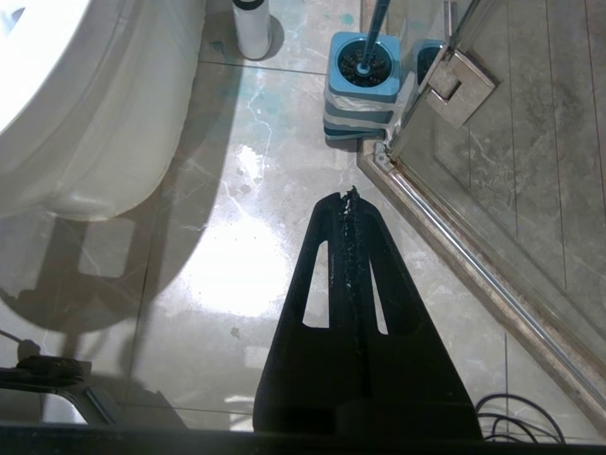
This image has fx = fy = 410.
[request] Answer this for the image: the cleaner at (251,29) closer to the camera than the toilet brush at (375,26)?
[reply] no
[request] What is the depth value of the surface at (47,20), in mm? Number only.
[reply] 304
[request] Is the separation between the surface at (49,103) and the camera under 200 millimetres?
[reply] no
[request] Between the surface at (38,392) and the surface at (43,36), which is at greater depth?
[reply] surface at (38,392)
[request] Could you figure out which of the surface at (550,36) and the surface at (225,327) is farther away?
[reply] surface at (225,327)
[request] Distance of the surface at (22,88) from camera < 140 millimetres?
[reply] no
